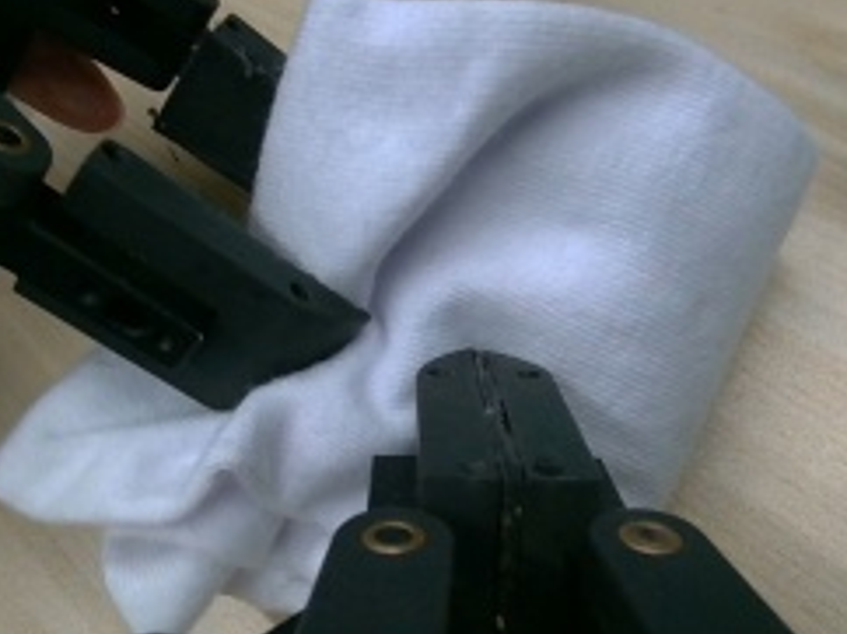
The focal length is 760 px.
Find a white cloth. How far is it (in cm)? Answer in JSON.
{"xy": [519, 166], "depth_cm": 8.8}
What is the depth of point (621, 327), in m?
0.088
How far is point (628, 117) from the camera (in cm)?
8.2
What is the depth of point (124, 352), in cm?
10.9
